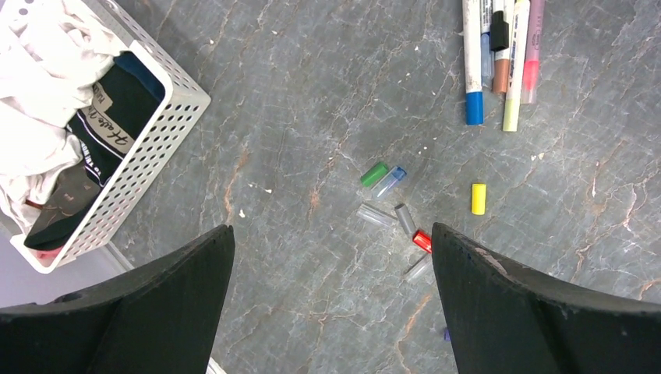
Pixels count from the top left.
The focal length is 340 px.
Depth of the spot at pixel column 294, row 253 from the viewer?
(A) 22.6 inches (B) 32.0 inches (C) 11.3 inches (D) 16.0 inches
D
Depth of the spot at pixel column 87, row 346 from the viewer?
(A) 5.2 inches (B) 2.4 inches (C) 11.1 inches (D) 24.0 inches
B
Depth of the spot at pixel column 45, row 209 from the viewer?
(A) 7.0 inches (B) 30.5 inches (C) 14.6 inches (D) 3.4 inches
C
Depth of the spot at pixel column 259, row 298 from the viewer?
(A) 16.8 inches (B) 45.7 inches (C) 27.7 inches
A
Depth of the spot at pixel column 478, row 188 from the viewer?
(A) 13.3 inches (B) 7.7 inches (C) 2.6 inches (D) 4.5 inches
A
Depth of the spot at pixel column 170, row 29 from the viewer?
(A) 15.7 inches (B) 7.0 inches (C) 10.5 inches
A
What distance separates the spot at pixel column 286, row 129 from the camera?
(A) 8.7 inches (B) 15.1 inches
B
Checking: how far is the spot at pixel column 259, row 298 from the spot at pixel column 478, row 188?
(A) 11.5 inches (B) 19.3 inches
A
